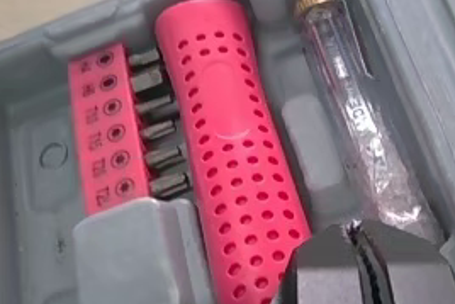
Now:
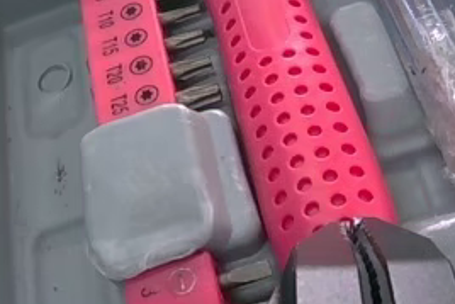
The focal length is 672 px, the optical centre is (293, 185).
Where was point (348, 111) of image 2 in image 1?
[294, 199]
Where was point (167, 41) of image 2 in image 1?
[142, 133]
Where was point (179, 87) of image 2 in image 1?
[152, 176]
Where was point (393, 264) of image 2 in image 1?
on the gripper
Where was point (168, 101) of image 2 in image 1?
[143, 193]
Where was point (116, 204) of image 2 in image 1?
[101, 290]
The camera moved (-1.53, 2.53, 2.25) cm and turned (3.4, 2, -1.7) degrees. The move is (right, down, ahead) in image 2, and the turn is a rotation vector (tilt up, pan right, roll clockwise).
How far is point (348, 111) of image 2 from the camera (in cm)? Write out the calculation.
Match in image 1: (294, 199)
Lens distortion: small
Without the rotation = (294, 199) rotated by (-3.4, -2, 1.7) degrees = (269, 239)
Shift in y = 239 − 111 = 128 px
Pixels from centre = 239 − 185 = 54 px
Depth = (focal length × move down − pixels from centre × move ahead) ÷ shift = (672 × 2.53 − 54 × 2.25) ÷ 128 = (1700.16 − 121.5) ÷ 128 = 1578.66 ÷ 128 = 12.3 cm
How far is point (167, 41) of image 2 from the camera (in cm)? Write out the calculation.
Match in image 1: (142, 133)
Lens distortion: small
Without the rotation = (142, 133) rotated by (-3.4, -2, 1.7) degrees = (119, 168)
Shift in y = 168 − 41 = 127 px
Pixels from centre = 168 − 185 = -17 px
Depth = (focal length × move down − pixels from centre × move ahead) ÷ shift = (672 × 2.53 − (-17) × 2.25) ÷ 127 = (1700.16 − (-38.25)) ÷ 127 = 1738.41 ÷ 127 = 13.7 cm
